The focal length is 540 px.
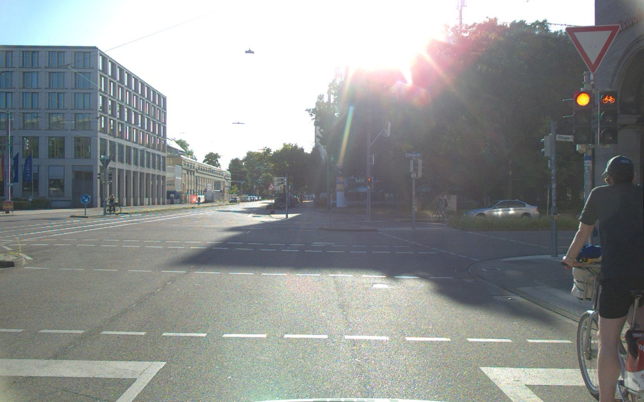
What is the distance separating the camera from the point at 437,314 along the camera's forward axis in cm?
760

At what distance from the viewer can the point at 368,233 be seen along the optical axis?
23003 mm

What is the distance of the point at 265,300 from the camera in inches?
325

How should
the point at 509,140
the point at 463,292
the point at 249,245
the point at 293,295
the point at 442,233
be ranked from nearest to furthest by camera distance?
the point at 293,295
the point at 463,292
the point at 249,245
the point at 442,233
the point at 509,140

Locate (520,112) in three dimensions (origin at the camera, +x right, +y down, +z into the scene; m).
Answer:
(15.46, -6.52, 43.28)

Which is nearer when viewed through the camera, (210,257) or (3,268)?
(3,268)

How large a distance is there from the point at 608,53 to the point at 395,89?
3621 cm

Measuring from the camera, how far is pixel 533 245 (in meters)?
18.4

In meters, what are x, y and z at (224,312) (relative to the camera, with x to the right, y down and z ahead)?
(-1.43, 1.53, 7.54)

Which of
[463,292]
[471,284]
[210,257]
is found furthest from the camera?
[210,257]

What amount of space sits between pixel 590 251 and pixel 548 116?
130 feet

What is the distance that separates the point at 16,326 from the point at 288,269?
20.6ft

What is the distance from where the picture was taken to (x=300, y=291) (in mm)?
9210

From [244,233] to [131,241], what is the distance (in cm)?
566

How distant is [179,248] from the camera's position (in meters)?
16.2

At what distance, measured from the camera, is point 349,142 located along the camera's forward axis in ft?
151

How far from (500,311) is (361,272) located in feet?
14.2

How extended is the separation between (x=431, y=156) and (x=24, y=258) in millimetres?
35077

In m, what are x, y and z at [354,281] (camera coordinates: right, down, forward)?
(0.52, 1.55, 10.50)

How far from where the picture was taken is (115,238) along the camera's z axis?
1892 centimetres

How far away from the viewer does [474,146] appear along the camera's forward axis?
147 ft

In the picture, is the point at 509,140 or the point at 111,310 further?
the point at 509,140

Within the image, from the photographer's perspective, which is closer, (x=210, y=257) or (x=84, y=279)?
(x=84, y=279)
